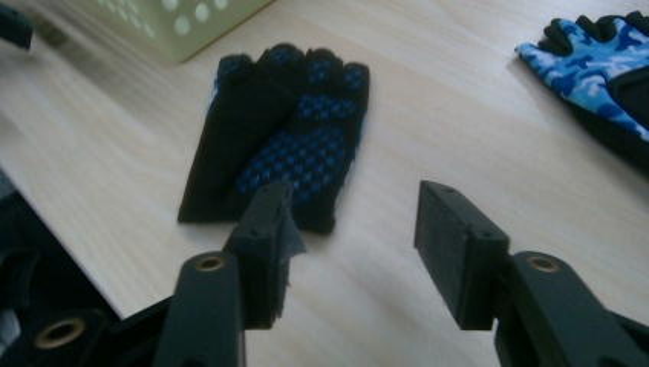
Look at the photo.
[request] What is the depth value of the blue camouflage glove at <597, 61>?
[reply] 0.173 meters
[request] What is the depth value of the cream perforated basket at <175, 23>?
[reply] 0.190 meters
[request] What is the depth value of the surface at <46, 109>?
[reply] 0.203 meters
[request] What is the depth value of the surface at <427, 23>?
[reply] 0.214 meters
